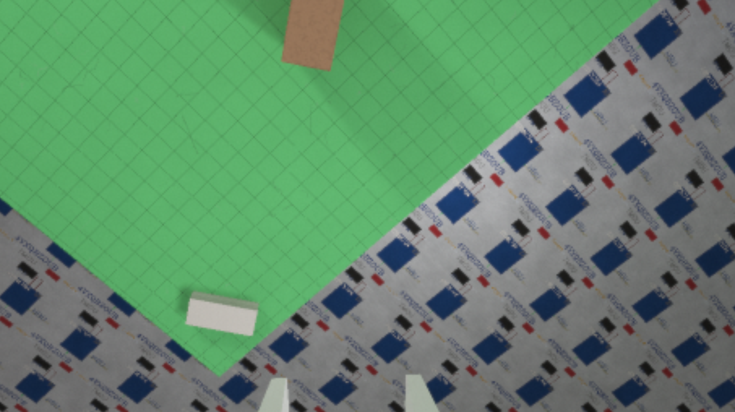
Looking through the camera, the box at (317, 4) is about 336 millimetres away.
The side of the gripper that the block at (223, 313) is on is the left.
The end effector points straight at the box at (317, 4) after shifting 13 millimetres left and 86 millimetres up.
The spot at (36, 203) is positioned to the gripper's left.
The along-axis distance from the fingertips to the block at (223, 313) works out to 318 millimetres.
